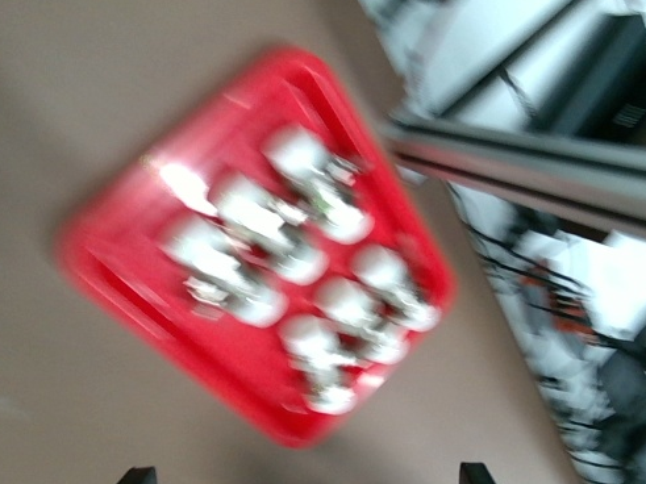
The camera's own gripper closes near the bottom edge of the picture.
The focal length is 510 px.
Query: In the wrist cam view, is the plain red tray at pixel (112, 257) up or down from where the gripper points, and by how much?
Result: 2.4 inches up
Query: Give me the side offset to the plain red tray at pixel (112, 257), measured from the fingertips.
Result: 6.8 inches left
Query: What depth does the camera see the plain red tray at pixel (112, 257) at?
Result: 15.7 inches
